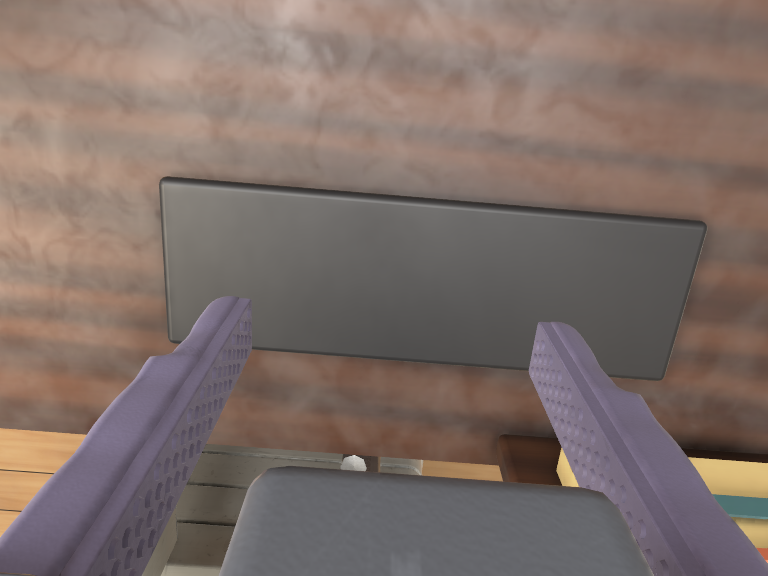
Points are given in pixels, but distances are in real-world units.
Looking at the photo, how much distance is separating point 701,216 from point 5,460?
1654 millimetres

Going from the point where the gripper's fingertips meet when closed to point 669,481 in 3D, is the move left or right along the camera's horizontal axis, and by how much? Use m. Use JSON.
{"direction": "right", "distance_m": 0.047}

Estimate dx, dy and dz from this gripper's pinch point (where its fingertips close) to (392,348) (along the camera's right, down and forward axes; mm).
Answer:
(4, 36, 313)

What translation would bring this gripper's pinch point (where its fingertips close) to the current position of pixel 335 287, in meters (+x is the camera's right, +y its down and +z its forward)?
(-0.041, -0.014, 0.294)

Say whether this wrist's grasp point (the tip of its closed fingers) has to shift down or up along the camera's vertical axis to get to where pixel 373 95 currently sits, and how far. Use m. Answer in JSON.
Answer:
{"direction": "up", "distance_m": 0.154}

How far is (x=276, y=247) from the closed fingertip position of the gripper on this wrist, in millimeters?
299

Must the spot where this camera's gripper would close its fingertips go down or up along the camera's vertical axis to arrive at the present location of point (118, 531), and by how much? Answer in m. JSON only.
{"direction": "down", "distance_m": 0.021}

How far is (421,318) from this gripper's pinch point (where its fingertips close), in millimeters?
304

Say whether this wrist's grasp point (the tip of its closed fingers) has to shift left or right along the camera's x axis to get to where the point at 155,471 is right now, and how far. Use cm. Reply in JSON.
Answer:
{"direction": "left", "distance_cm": 4.1}

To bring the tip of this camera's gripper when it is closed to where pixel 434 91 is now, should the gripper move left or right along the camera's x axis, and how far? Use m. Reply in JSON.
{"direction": "right", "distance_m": 0.034}

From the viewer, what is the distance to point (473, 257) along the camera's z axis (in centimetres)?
45.2

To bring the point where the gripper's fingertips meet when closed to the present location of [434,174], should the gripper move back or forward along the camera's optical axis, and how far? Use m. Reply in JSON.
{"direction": "forward", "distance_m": 0.274}

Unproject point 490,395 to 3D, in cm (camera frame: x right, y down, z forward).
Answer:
(9.4, 9.5, 51.1)

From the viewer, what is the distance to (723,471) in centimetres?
45.8

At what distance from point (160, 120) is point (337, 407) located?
0.276 metres

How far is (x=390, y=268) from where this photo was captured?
1.496 ft

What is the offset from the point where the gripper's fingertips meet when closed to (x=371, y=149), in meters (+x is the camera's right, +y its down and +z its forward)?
(-0.012, -0.118, 0.268)

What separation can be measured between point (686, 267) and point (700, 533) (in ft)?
1.351

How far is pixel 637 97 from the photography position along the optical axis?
42.0 centimetres

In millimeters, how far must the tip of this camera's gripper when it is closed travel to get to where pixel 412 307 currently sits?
300
